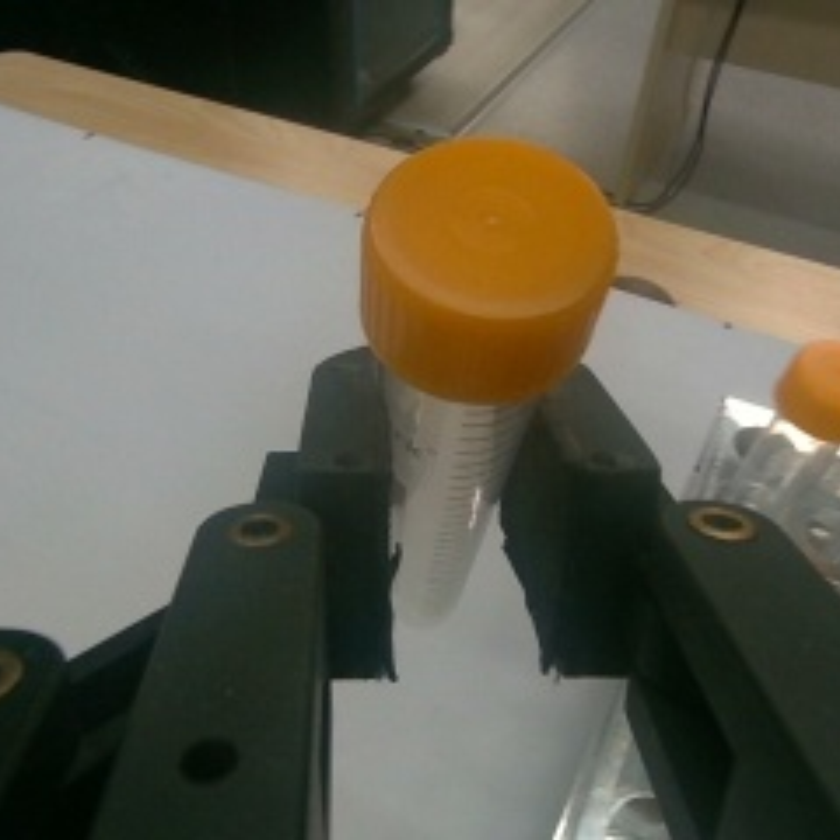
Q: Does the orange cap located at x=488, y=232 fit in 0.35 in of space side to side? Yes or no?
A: No.
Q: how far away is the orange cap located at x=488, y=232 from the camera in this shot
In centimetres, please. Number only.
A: 6.3
